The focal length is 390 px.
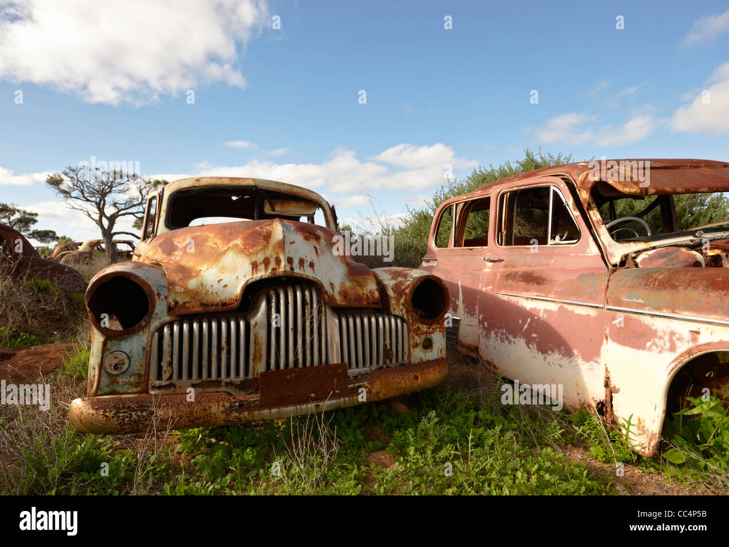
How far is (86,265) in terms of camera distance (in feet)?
42.9

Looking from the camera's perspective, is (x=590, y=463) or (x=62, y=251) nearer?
(x=590, y=463)

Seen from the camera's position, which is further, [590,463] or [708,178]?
[708,178]

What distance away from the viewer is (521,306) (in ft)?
9.96

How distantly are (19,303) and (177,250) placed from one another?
14.0ft

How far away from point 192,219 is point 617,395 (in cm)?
373

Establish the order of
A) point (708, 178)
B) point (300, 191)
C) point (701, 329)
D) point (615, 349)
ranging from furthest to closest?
1. point (300, 191)
2. point (708, 178)
3. point (615, 349)
4. point (701, 329)

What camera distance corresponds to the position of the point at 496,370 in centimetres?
326

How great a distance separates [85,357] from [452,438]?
11.1ft

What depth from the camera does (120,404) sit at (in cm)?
189

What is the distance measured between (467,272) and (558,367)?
132 cm

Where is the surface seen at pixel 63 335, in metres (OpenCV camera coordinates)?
(-4.03, 0.84, 5.20)

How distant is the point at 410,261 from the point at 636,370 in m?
6.12

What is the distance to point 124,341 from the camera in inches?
77.6

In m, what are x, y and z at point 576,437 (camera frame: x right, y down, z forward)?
(1.37, 1.06, 2.51)

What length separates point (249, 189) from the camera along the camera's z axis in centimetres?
359

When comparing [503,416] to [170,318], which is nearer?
[170,318]

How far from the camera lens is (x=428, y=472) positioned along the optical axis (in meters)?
2.20

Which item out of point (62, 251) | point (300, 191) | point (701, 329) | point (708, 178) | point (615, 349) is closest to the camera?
point (701, 329)

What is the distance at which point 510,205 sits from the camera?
348cm

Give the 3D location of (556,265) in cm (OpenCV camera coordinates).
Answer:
(145, -6, 294)

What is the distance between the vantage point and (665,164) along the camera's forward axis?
289 centimetres

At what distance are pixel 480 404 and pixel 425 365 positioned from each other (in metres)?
0.71
